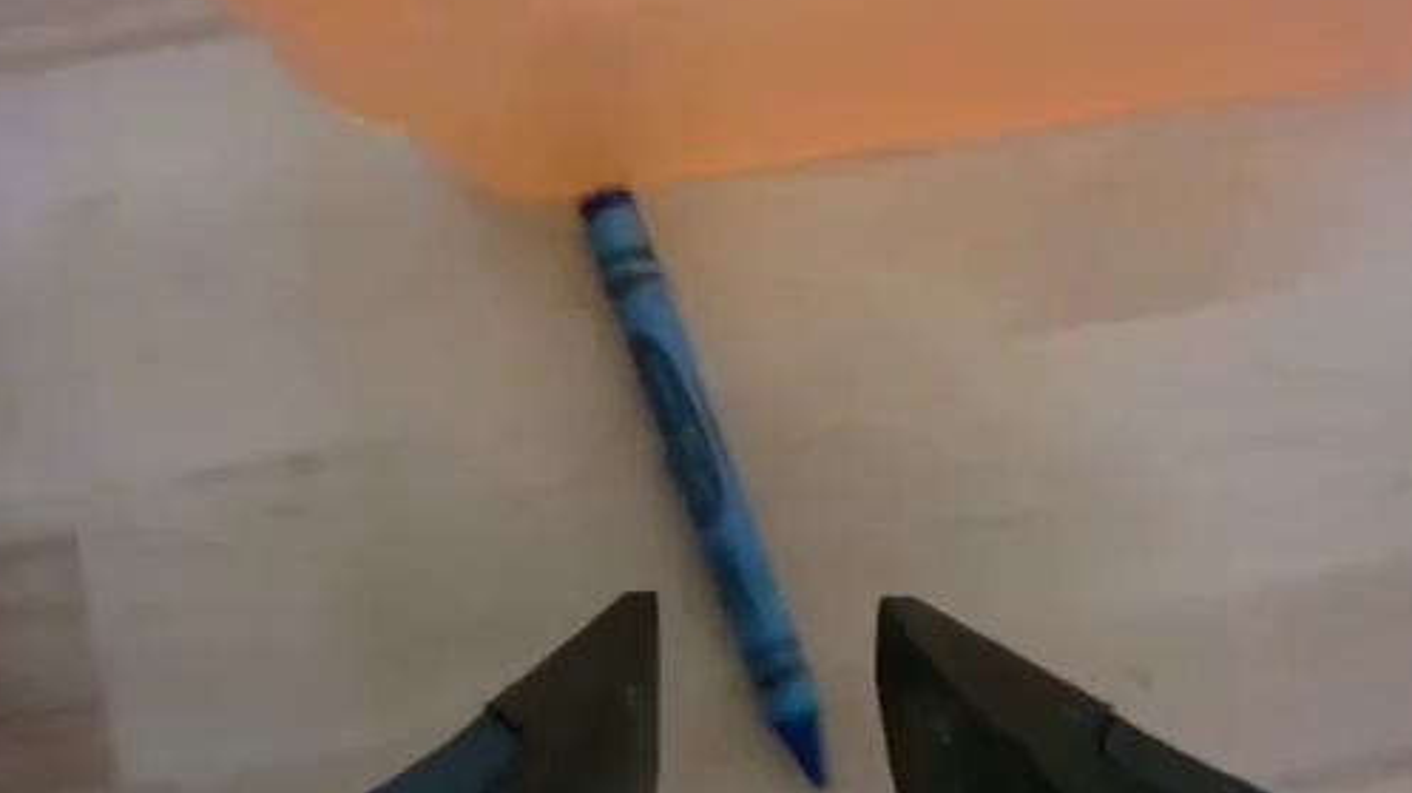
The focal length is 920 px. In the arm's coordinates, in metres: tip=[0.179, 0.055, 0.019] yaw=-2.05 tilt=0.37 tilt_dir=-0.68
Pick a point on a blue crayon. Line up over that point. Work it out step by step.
Blue crayon: pixel (620, 248)
Going straight down, the gripper lands at: (746, 606)
Error right in the picture ≈ -0.018 m
Error up in the picture ≈ 0.052 m
Picture right, in the arm's axes = (cos(yaw), sin(yaw)) = (cos(-2.05), sin(-2.05)) = (-0.461, -0.887)
Picture up, in the arm's axes = (-sin(yaw), cos(yaw)) = (0.887, -0.461)
Move = error right · picture right + error up · picture up = -0.018 · (-0.461, -0.887) + 0.052 · (0.887, -0.461) = (0.054, -0.008) m
Goal = tip + move = (0.179, 0.055) + (0.054, -0.008) = (0.233, 0.047) m
Length of the move = √(0.054² + (-0.008)²) = 0.055 m
Lined up to begin with (within 0.02 m)? 0.055 ≥ 0.02, so no
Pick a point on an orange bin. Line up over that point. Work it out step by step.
Orange bin: pixel (583, 69)
Going straight down, the gripper lands at: (746, 606)
Error right in the picture ≈ -0.024 m
Error up in the picture ≈ 0.080 m
Picture right, in the arm's axes = (cos(yaw), sin(yaw)) = (cos(-2.05), sin(-2.05)) = (-0.461, -0.887)
Picture up, in the arm's axes = (-sin(yaw), cos(yaw)) = (0.887, -0.461)
Move = error right · picture right + error up · picture up = -0.024 · (-0.461, -0.887) + 0.080 · (0.887, -0.461) = (0.082, -0.016) m
Goal = tip + move = (0.179, 0.055) + (0.082, -0.016) = (0.261, 0.039) m
Length of the move = √(0.082² + (-0.016)²) = 0.084 m
Lined up to begin with (within 0.02 m)? 0.084 ≥ 0.02, so no
